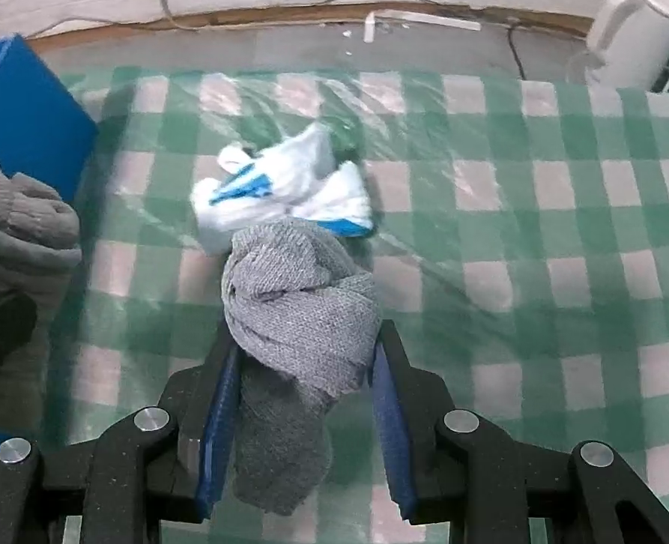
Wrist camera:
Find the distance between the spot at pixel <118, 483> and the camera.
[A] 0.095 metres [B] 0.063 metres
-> [B]
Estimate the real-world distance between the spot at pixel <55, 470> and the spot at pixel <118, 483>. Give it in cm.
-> 1.7 centimetres
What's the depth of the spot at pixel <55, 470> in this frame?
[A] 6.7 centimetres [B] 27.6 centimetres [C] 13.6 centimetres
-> [A]
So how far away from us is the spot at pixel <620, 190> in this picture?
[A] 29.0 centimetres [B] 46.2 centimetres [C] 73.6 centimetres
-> [A]
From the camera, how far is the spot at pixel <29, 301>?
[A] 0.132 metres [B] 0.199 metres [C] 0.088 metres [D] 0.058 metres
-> [A]
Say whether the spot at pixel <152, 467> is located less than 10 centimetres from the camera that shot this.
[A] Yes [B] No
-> [A]
